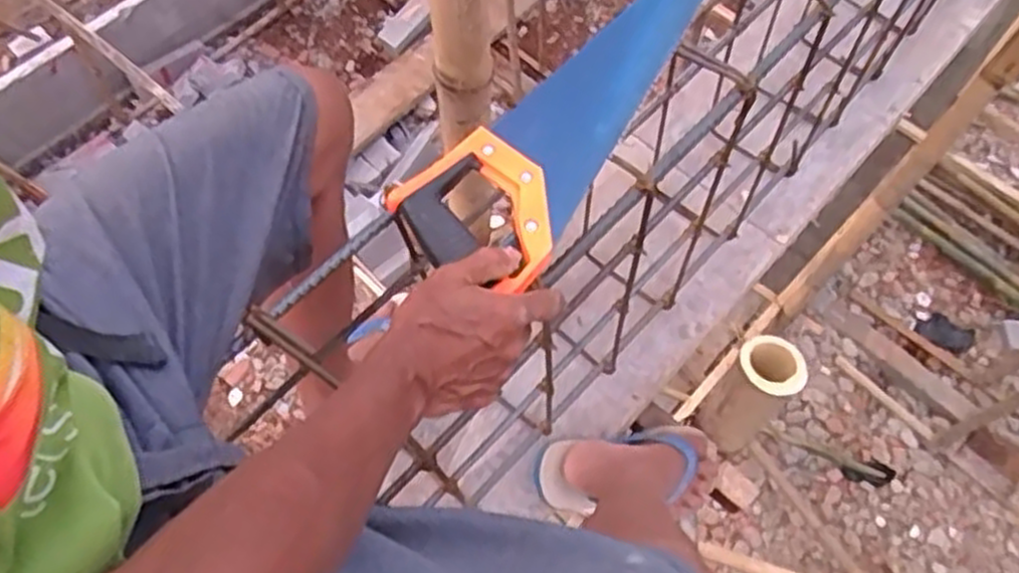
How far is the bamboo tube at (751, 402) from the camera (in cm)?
98.4
